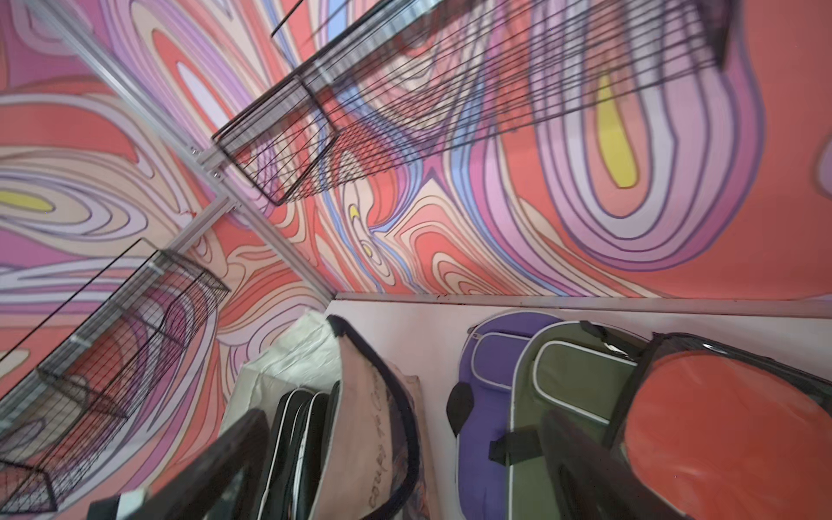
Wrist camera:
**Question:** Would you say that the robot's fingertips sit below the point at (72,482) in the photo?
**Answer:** No.

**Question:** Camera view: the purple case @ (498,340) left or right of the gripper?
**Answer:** Right, no doubt.

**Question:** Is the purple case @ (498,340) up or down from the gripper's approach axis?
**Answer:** The gripper should go down.

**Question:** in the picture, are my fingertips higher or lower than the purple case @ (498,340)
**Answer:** In the picture, the fingertips appear lower than the purple case @ (498,340).

